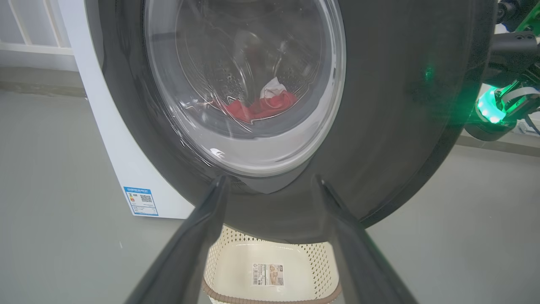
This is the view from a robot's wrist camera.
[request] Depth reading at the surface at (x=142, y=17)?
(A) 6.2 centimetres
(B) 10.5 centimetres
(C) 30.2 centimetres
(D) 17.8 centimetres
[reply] C
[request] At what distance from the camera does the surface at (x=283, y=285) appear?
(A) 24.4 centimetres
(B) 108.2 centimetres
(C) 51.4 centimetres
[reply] C
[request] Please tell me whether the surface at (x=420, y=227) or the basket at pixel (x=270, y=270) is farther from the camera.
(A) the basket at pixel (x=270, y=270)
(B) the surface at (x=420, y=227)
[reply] B
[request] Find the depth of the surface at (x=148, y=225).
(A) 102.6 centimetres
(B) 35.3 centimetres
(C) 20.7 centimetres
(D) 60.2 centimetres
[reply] D
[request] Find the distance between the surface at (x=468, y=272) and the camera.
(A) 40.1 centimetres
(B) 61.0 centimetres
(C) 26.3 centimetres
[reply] B
